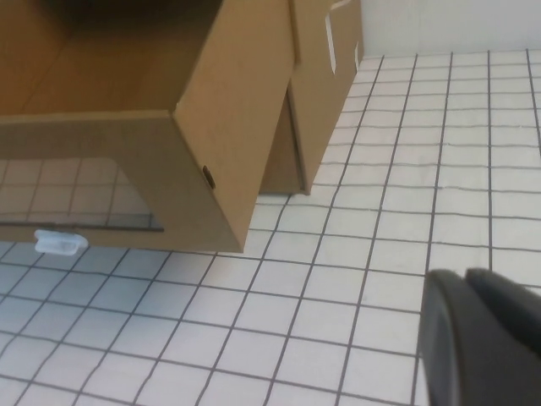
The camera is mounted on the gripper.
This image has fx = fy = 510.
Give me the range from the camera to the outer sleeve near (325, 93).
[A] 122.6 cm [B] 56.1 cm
[B] 56.1 cm
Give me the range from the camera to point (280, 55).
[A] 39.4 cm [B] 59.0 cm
[A] 39.4 cm
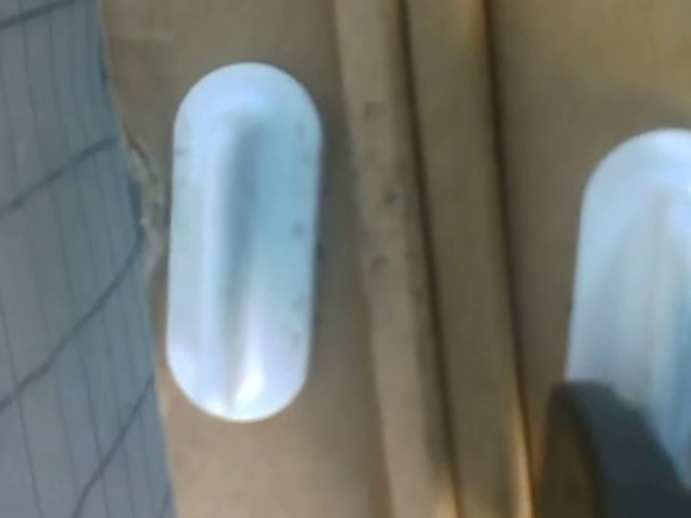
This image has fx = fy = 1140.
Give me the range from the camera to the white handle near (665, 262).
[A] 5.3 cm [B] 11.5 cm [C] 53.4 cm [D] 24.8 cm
[B] 11.5 cm
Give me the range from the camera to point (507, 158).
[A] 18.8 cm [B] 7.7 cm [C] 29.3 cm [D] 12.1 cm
[D] 12.1 cm
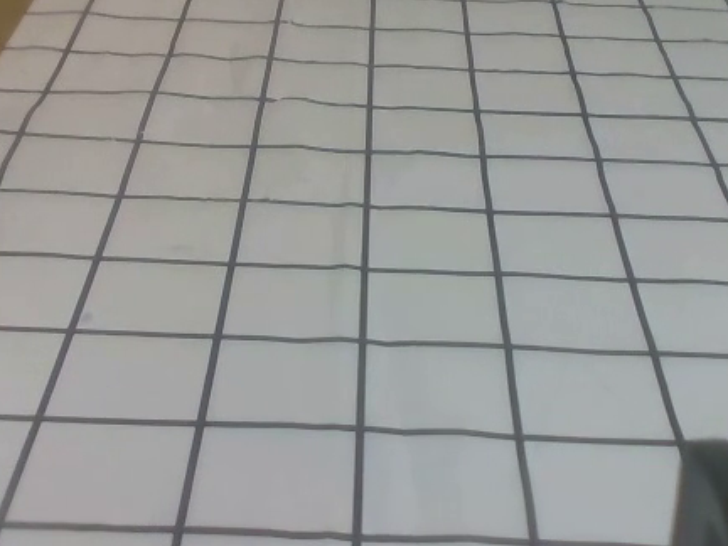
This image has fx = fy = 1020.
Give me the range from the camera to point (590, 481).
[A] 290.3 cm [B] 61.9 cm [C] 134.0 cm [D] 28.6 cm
[D] 28.6 cm
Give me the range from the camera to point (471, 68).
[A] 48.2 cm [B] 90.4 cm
[A] 48.2 cm
